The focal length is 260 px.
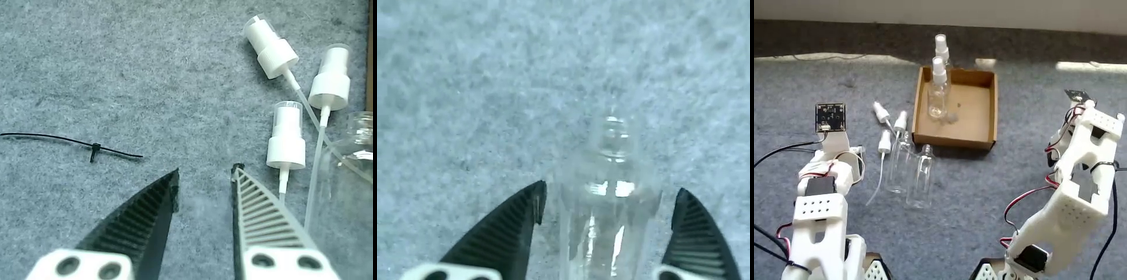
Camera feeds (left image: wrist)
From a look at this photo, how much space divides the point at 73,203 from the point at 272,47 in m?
0.17

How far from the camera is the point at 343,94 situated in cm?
16.3

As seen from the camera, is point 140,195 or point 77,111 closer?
point 140,195

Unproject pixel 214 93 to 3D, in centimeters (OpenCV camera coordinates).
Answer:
(2.1, -3.3, 19.1)

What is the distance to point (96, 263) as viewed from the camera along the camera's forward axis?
2.92 inches

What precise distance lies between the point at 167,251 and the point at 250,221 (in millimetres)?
89

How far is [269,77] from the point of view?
178mm

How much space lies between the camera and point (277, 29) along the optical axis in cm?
19.9

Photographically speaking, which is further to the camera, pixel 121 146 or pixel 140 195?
pixel 121 146

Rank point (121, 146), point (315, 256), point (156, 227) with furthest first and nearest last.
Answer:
1. point (121, 146)
2. point (156, 227)
3. point (315, 256)

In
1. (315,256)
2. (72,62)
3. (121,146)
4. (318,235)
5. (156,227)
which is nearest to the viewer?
(315,256)

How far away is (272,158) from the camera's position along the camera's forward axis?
0.16 meters

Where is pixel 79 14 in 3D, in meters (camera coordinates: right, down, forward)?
(-0.088, -0.104, 0.219)

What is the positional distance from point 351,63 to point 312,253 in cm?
16.2

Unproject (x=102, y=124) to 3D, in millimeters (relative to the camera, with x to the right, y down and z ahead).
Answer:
(-62, -11, 194)

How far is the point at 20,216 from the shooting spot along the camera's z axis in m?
0.18

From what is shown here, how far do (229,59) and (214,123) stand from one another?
51 millimetres

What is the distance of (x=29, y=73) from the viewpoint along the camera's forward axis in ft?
0.69

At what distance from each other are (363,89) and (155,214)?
0.17 m

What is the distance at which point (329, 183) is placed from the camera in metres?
0.17

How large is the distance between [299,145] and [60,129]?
16.6cm

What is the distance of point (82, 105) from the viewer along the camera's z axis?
199mm
